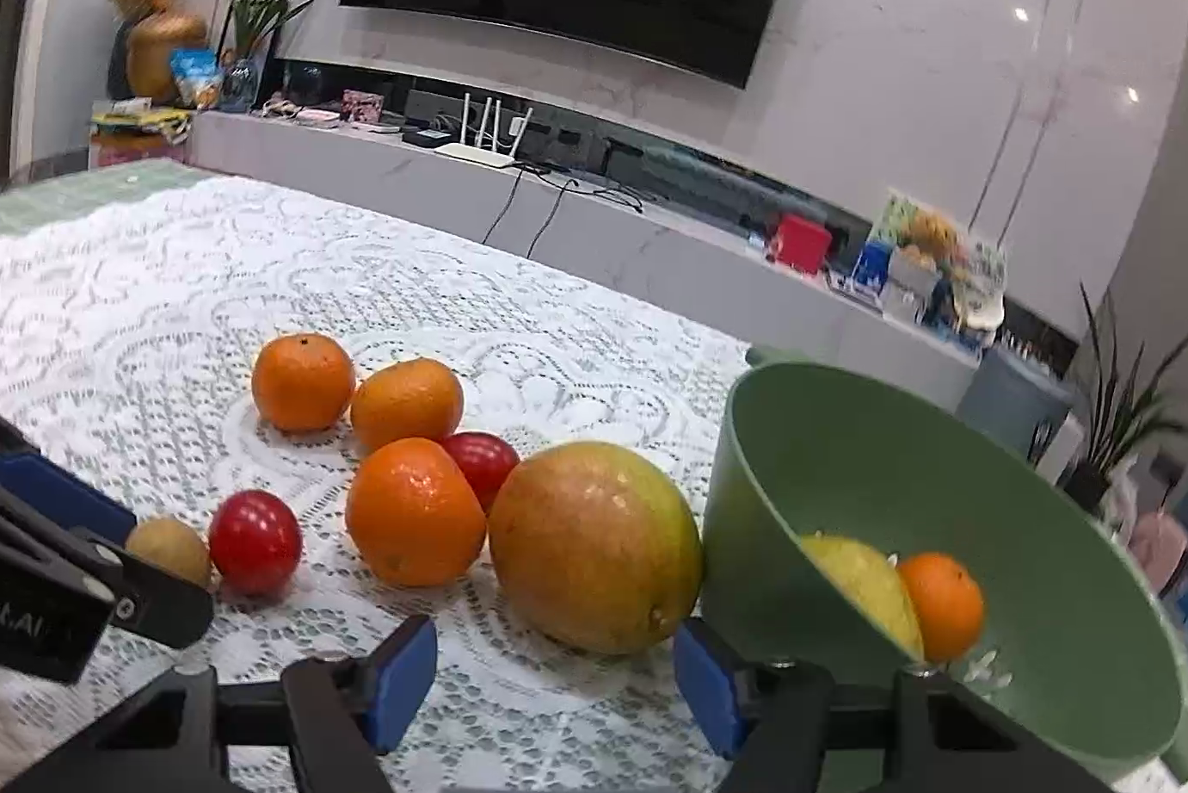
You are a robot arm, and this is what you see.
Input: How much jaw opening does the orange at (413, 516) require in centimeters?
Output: 4.0 centimetres
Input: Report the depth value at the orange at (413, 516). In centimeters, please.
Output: 18.4 centimetres
